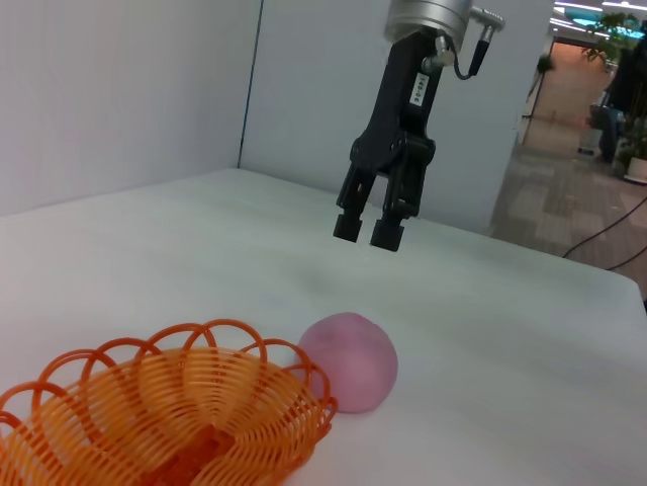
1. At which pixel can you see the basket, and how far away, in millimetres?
column 171, row 404, 306 millimeters
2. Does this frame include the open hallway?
yes
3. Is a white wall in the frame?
yes
